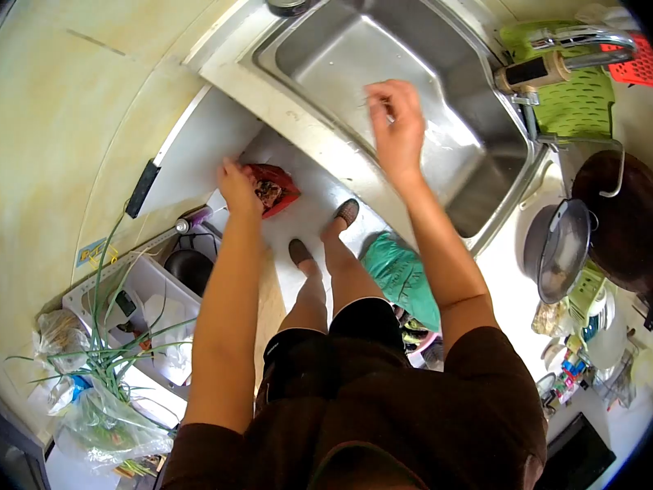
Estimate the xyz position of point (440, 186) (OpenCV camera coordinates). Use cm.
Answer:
(31.5, -15.7, 62.8)

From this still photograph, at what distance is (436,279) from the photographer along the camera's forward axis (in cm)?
34.7

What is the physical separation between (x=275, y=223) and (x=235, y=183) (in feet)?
2.93

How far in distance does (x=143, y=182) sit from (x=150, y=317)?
46.6 cm

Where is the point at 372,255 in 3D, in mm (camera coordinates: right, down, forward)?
(219, 51, 1176)

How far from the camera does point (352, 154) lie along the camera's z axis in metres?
0.41

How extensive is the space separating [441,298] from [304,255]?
918 millimetres

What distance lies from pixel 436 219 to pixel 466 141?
1.515 ft

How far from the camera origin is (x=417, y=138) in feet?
0.87

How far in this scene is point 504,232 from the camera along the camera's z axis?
1.565 feet

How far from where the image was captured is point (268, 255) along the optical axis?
1181 mm

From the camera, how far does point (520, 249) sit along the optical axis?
0.49 m

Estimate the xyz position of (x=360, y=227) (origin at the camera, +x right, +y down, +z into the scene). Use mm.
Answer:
(166, -88, 1227)

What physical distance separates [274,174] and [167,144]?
0.66m

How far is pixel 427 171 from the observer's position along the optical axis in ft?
2.09

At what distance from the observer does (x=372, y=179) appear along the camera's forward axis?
42.6 cm

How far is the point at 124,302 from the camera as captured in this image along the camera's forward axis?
25.01 inches

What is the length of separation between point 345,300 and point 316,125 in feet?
1.51
